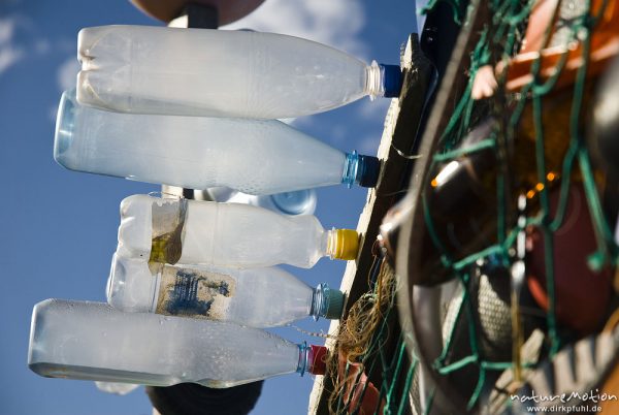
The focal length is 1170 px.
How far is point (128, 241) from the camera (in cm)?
109.2
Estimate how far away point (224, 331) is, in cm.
114.4
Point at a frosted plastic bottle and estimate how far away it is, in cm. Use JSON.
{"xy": [202, 151], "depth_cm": 112.0}
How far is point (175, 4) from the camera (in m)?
1.132
